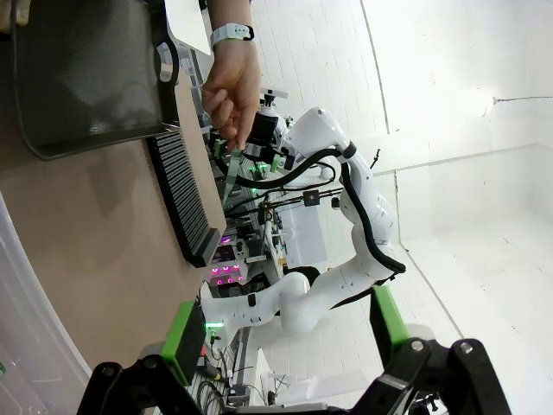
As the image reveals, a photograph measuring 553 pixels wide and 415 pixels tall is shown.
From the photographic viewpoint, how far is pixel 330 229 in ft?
14.84

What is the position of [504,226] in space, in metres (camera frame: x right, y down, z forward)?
(3.672, 0.223, 4.117)

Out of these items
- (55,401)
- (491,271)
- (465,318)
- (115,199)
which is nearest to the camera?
(55,401)

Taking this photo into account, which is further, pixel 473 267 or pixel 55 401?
pixel 473 267

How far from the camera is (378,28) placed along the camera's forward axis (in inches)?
136.90

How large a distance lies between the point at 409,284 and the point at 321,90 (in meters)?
2.80

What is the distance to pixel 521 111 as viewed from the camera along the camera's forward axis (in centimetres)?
365.2

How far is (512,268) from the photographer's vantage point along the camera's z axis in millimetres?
3237

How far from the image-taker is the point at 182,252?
72.1cm

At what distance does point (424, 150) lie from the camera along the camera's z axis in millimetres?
4099

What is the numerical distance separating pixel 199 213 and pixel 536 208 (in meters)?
5.68

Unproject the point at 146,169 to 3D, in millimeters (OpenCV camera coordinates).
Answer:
(-274, -91, 618)

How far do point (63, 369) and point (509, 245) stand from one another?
4.98 meters

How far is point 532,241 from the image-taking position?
3.49 meters

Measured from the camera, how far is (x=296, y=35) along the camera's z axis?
3611 mm

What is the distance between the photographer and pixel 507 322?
8.430ft

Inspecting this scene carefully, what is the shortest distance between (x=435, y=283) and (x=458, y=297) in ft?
1.41

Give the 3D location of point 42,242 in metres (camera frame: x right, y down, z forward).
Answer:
(-0.280, 0.036, 0.301)

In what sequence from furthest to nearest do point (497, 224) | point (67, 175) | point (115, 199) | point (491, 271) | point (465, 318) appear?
point (497, 224), point (491, 271), point (465, 318), point (115, 199), point (67, 175)

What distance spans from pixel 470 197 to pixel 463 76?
188.4 cm

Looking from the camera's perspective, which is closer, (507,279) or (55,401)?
(55,401)

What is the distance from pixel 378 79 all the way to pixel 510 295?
3208 mm

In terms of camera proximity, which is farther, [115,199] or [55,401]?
[115,199]
